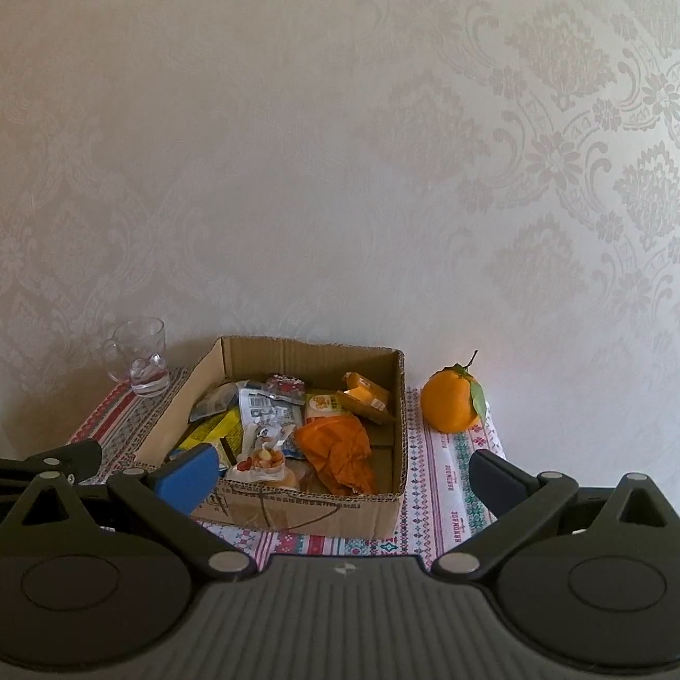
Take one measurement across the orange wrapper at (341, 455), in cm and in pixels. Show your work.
Real span ≈ 6.9 cm
Edges: (307, 460), (372, 452)
Span in the image = √((372 - 307)² + (460 - 452)²) = 65 px
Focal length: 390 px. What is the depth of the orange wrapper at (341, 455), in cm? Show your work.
Depth = focal length · real span / span in the image = 390 · 6.9 / 65 = 41.4 cm
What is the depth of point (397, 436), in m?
0.421
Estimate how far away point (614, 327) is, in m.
0.494
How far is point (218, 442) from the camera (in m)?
0.404
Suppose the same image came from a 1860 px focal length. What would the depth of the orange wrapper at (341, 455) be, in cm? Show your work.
Depth = focal length · real span / span in the image = 1860 · 6.9 / 65 = 197.4 cm
